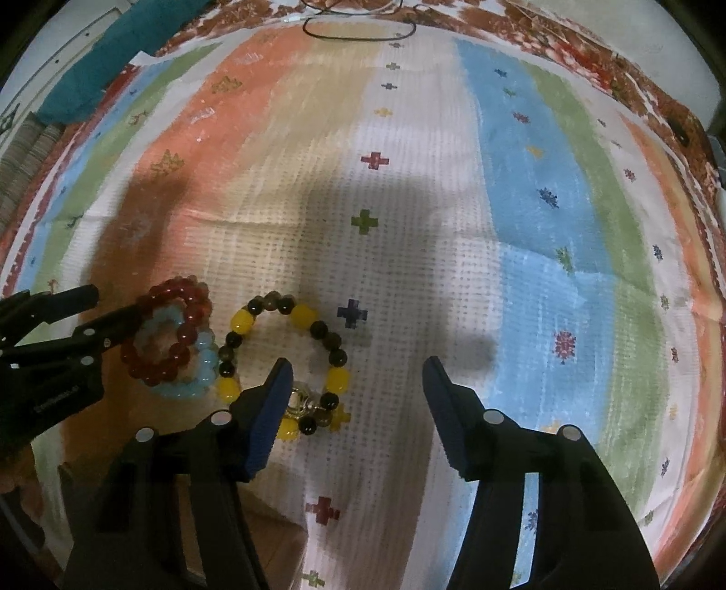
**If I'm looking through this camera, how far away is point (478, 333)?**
14.2 cm.

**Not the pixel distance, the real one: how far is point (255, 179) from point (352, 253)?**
9.6 cm.

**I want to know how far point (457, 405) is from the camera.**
8.3 cm.

